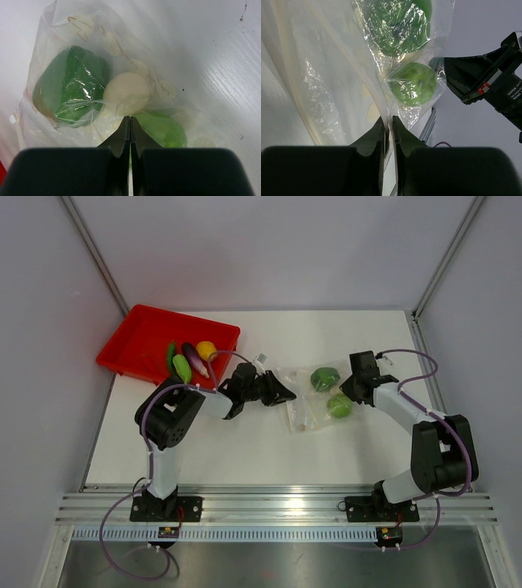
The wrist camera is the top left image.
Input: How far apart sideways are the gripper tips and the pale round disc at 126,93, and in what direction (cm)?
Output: left by 0.5
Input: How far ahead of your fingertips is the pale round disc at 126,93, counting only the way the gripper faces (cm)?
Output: 4.9
